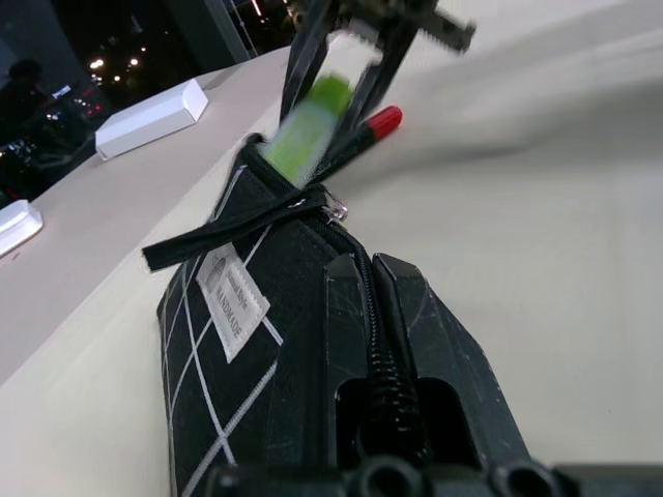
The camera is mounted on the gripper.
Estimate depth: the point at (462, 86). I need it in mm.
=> approximately 324 mm
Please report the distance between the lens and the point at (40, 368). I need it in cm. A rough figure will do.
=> approximately 26 cm
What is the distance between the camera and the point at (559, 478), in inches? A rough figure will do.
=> approximately 2 in
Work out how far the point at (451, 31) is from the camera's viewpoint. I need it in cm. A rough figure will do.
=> approximately 22 cm
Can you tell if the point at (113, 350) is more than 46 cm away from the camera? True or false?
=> false
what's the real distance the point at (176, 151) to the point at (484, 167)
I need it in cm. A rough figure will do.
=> approximately 40 cm
